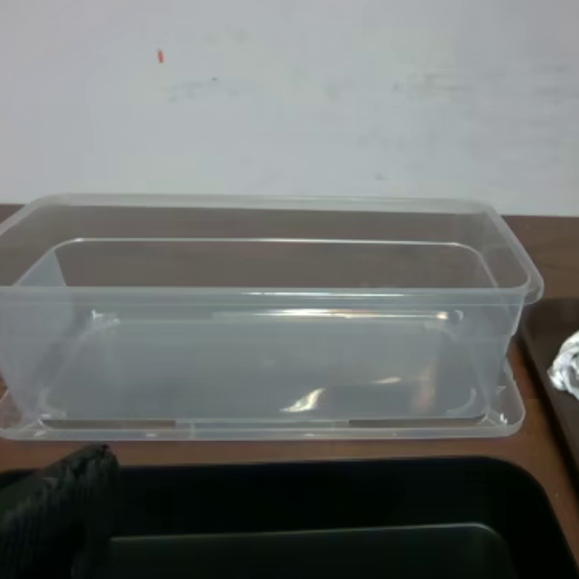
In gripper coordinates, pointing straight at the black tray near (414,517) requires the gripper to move down.
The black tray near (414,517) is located 19 centimetres from the end effector's fingertips.
